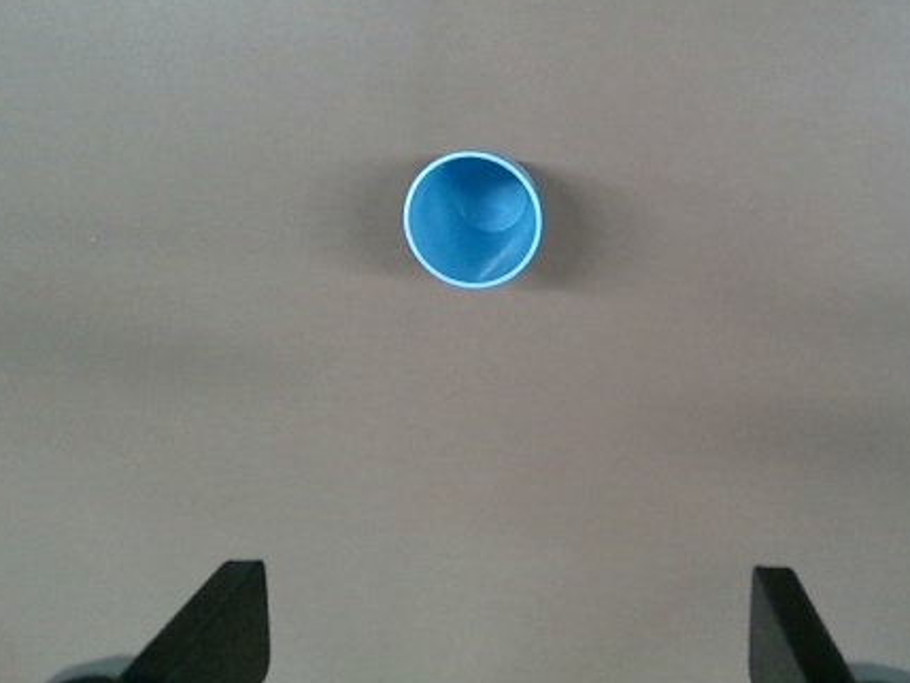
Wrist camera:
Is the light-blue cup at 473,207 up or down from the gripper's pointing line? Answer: up
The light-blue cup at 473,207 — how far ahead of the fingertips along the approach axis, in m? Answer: around 0.413 m
